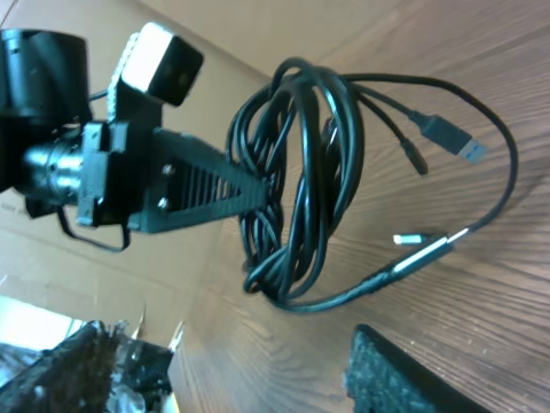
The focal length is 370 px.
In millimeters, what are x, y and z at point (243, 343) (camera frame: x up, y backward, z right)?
(-227, -615, -53)

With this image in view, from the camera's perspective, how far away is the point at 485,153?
13.62 inches

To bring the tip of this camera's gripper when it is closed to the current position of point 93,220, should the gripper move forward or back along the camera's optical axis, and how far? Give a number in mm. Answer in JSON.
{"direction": "forward", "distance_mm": 113}

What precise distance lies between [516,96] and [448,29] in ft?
0.549

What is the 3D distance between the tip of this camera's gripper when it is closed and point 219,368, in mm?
626

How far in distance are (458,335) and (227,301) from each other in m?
0.511

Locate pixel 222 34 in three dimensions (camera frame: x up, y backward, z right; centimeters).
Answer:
(40.0, -85.7, -12.3)

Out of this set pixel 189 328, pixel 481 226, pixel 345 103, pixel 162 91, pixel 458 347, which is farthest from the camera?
pixel 189 328

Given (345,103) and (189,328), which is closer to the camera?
(345,103)

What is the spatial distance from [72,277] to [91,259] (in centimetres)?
5.7

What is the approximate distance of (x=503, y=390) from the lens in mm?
263

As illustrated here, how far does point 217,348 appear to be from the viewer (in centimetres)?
70.5

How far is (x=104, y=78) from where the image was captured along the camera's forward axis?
0.879 meters

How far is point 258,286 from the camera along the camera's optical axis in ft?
0.727

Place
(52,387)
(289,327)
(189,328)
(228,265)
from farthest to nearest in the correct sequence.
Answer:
1. (189,328)
2. (228,265)
3. (289,327)
4. (52,387)

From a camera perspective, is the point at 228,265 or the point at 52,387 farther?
the point at 228,265

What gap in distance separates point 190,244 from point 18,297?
41.9 cm

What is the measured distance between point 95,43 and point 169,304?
67.6 cm

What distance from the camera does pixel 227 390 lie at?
60.1cm

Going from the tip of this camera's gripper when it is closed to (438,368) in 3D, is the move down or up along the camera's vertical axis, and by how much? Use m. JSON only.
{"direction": "down", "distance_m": 0.094}

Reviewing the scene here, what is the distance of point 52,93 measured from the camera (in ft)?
0.802

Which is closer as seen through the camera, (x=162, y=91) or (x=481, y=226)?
(x=162, y=91)

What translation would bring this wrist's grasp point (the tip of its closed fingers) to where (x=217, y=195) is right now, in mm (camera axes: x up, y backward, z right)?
(41, -133, -26)

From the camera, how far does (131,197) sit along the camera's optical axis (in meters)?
0.227

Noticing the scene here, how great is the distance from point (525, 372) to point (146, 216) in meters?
0.263

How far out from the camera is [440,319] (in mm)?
324

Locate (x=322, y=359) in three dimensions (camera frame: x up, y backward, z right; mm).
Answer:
(-175, -432, 53)
